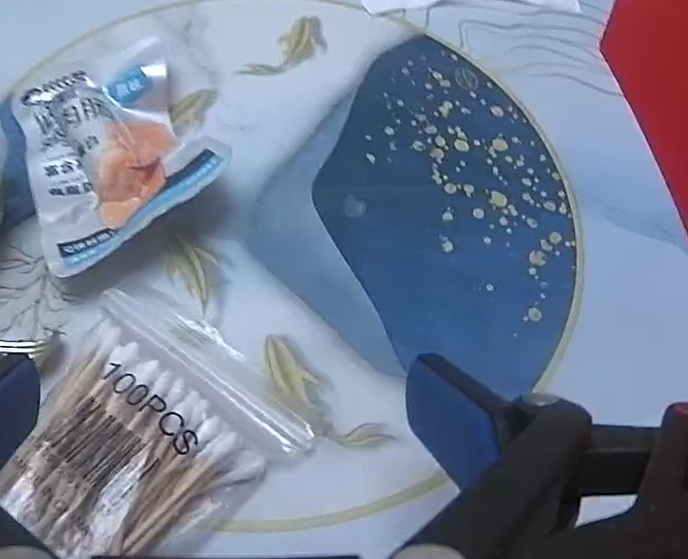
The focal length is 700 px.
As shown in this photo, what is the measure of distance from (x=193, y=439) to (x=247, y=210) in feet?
0.297

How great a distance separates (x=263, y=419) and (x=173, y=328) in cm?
4.3

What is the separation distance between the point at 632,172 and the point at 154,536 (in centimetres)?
23.5

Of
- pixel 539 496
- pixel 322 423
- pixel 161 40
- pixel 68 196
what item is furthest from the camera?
pixel 161 40

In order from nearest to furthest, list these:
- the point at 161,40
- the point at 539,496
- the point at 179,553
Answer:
the point at 539,496, the point at 179,553, the point at 161,40

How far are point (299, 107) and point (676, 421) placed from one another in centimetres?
22.3

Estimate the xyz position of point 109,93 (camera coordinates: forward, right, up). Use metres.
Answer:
(0.263, -0.094, 0.075)

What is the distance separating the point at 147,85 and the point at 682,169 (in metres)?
0.226

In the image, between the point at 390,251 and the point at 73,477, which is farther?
the point at 390,251

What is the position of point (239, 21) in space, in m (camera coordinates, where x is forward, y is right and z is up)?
(0.314, -0.048, 0.123)

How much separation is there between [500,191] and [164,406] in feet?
0.496

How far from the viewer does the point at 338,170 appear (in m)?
0.268

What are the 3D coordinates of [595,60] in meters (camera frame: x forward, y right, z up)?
(0.321, 0.129, 0.105)

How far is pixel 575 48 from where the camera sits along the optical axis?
32.4 centimetres

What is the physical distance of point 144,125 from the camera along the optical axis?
0.261 m

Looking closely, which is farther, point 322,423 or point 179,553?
point 322,423

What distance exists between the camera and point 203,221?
250 millimetres

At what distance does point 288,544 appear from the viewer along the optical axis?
19.2cm

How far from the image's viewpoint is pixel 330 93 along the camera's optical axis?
290 mm

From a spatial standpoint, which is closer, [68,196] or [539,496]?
[539,496]

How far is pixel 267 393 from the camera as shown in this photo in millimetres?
217

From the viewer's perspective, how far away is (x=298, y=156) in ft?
0.887

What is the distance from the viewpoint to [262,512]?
196mm
